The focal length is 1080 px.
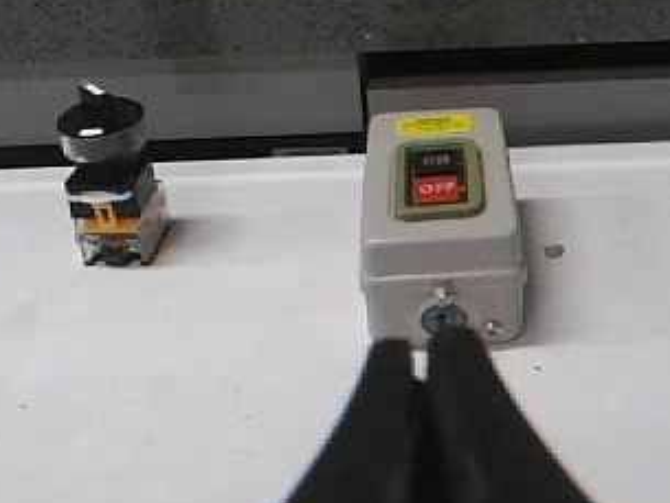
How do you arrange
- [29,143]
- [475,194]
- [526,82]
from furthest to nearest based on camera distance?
[29,143] > [526,82] > [475,194]

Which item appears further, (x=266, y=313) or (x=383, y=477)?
(x=266, y=313)

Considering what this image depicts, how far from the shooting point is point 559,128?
0.525 metres

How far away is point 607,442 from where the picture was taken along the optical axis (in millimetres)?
357

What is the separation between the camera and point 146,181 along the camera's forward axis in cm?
46.3

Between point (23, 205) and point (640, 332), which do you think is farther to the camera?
point (23, 205)

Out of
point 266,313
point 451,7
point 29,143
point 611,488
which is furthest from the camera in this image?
point 29,143

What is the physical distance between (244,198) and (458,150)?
129 mm

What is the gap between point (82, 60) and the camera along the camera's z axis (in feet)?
1.679

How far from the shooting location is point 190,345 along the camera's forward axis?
1.387 ft

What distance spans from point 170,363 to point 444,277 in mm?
109

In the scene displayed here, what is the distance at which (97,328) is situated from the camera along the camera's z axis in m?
0.439

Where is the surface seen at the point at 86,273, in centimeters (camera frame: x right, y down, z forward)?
(-10.4, 0.8, 47.1)

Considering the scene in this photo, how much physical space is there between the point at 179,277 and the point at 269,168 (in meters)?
0.095

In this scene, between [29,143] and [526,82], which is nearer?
[526,82]

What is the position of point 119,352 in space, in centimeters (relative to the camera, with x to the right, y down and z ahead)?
(-8.1, 3.7, 42.4)

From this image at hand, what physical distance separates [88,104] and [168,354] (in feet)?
0.365

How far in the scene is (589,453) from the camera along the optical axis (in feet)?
1.161

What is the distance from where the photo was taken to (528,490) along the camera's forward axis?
8.3 cm

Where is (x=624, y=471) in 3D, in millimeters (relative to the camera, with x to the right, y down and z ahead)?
(91, 69, 346)

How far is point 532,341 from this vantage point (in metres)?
0.402

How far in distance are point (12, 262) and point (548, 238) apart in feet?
0.757

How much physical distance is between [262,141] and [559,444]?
250 mm
